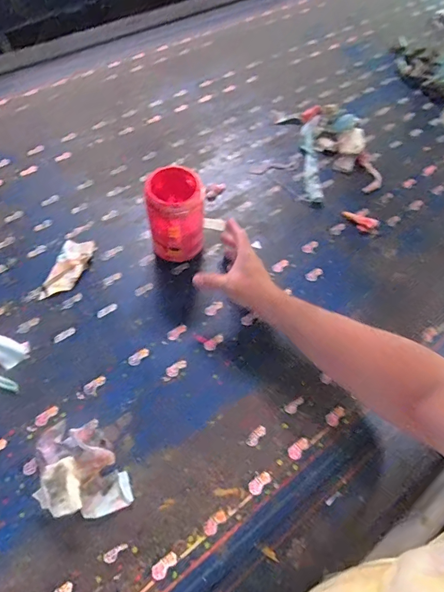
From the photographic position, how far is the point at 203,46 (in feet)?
3.560

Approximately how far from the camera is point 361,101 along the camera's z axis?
39.45 inches

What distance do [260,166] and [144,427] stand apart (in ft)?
1.946

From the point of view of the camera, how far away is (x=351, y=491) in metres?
0.523

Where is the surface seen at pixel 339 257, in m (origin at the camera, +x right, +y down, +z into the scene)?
(0.226, -0.073, 0.729)

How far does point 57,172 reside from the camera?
810 millimetres

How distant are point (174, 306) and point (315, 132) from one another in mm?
555

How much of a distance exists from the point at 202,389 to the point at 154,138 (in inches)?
23.64

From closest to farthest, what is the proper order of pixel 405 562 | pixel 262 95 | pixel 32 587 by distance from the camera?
pixel 405 562 → pixel 32 587 → pixel 262 95

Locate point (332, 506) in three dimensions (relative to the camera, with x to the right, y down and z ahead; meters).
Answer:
(0.150, 0.286, 0.515)

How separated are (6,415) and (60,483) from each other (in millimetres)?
156

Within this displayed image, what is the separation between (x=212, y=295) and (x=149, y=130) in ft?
1.552

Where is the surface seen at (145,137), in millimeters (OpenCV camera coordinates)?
(-177, -366, 880)

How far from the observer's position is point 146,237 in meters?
0.727

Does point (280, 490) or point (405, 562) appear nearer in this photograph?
point (405, 562)

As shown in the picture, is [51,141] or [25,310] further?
[51,141]

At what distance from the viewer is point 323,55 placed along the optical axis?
1.081 metres

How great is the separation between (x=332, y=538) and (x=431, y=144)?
34.39 inches

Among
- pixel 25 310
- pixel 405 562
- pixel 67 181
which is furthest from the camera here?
pixel 67 181

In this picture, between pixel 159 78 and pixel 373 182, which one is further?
pixel 159 78

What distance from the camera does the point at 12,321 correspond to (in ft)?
2.040

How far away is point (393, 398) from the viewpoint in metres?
0.459

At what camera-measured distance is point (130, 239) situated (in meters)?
0.727
